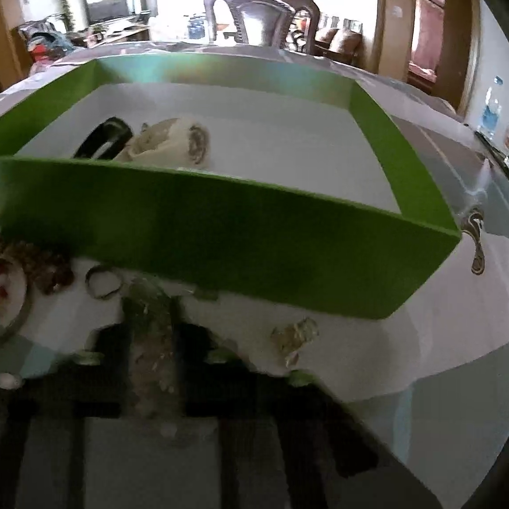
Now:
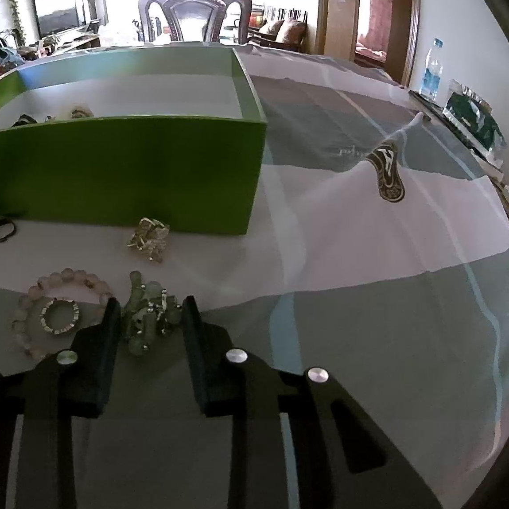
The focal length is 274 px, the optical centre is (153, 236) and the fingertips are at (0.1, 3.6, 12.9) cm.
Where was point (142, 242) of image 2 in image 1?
[296, 344]
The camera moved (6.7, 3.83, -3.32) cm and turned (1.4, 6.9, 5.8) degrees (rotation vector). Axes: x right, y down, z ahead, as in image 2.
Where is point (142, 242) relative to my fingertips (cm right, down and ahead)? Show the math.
Same point in image 1: (296, 344)
Lens distortion: too large to triangulate
Depth by eye ≈ 15.4 cm
Right of the camera = (x - centre x) × depth / focal length = (142 - 153) × 15.4 / 274 = -0.6 cm
Down from the camera = (y - centre y) × depth / focal length = (242 - 236) × 15.4 / 274 = 0.3 cm
From the fingertips = (right, down, depth) - fingertips = (-0.6, 0.3, 15.4) - (0.1, 3.6, 12.9) = (-0.7, -3.3, 2.5) cm
Is that point where the fingertips would close? no
